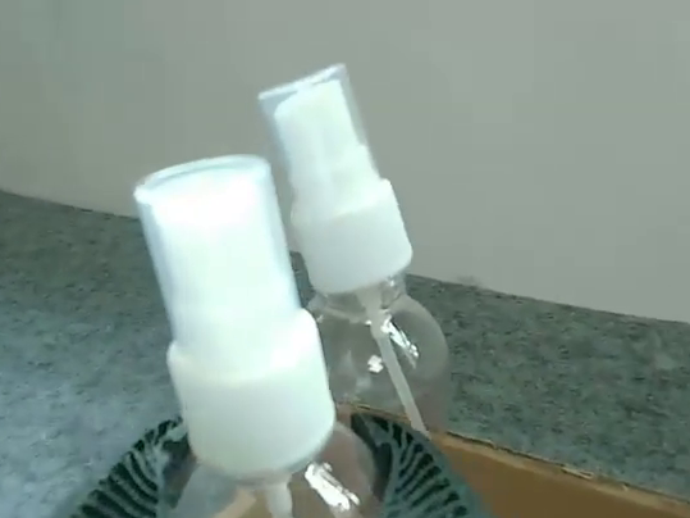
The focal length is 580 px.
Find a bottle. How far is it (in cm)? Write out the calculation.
Position in the image: (383, 342)
Endpoints: (307, 270), (408, 241)
Span in the image = √((408 − 307)² + (270 − 241)²) = 105 px
Actual span ≈ 2.1 cm
Distance = focal length × actual span ÷ span in the image = 580 × 2.1 ÷ 105 = 11.6 cm
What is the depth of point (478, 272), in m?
0.316
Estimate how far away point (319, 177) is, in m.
0.107
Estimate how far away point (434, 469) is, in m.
0.096
